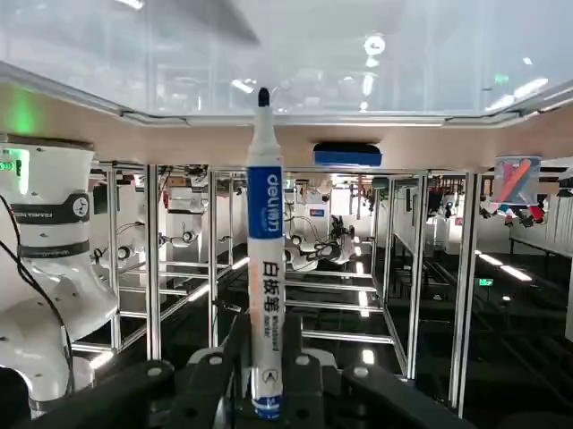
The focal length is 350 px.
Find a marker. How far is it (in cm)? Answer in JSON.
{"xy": [265, 160], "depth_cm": 12.7}
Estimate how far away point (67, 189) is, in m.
0.636
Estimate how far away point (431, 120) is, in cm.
26.7
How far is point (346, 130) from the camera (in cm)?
43.1
